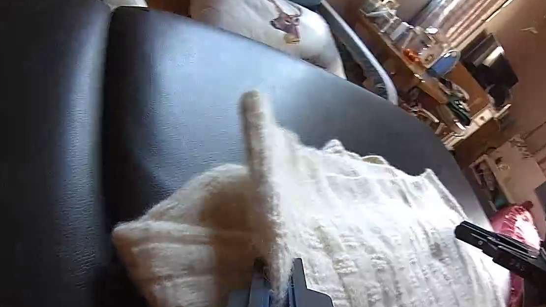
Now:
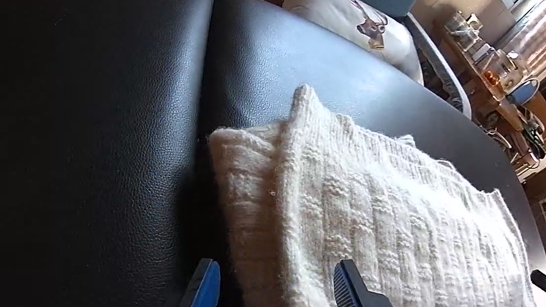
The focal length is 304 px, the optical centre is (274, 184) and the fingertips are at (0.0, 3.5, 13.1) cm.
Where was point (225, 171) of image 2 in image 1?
[146, 283]
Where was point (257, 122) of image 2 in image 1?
[168, 182]
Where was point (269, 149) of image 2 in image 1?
[190, 233]
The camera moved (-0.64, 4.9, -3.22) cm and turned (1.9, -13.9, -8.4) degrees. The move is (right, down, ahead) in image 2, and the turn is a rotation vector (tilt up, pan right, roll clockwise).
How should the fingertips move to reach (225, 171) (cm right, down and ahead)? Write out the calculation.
Same point in image 1: (146, 283)
Lens distortion: significant, but it mostly cancels in the depth
With the camera's turn undone = (146, 283) rotated by (-1.9, 13.9, 8.4) degrees = (213, 273)
Disparity in y = 273 − 171 = 102 px
Pixels from centre = 273 − 184 = 89 px
Depth = (focal length × move down − pixels from centre × move ahead) ÷ disparity = (304 × 4.9 − 89 × (-3.22)) ÷ 102 = (1489.6 − (-286.58)) ÷ 102 = 1776.18 ÷ 102 = 17.4 cm
Right of the camera = (x − centre x) × depth ÷ focal length = (225 − 274) × 17.4 ÷ 304 = -2.8 cm
Down from the camera = (y − centre y) × depth ÷ focal length = (171 − 184) × 17.4 ÷ 304 = -0.7 cm
From the fingertips = (right, down, depth) − fingertips = (-2.8, -0.7, 17.4) − (0.0, 3.5, 13.1) = (-2.8, -4.2, 4.3) cm
Between the fingers? no
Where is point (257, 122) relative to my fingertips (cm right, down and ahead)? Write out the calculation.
Same point in image 1: (168, 182)
Lens distortion: small
With the camera's turn undone = (168, 182) rotated by (-1.9, 13.9, 8.4) degrees = (246, 183)
Disparity in y = 183 − 122 = 61 px
Pixels from centre = 183 − 184 = -1 px
Depth = (focal length × move down − pixels from centre × move ahead) ÷ disparity = (304 × 4.9 − (-1) × (-3.22)) ÷ 61 = (1489.6 − 3.22) ÷ 61 = 1486.38 ÷ 61 = 24.4 cm
Right of the camera = (x − centre x) × depth ÷ focal length = (257 − 274) × 24.4 ÷ 304 = -1.4 cm
Down from the camera = (y − centre y) × depth ÷ focal length = (122 − 184) × 24.4 ÷ 304 = -5.0 cm
From the fingertips = (right, down, depth) − fingertips = (-1.4, -5.0, 24.4) − (0.0, 3.5, 13.1) = (-1.4, -8.5, 11.3) cm
Between the fingers? no
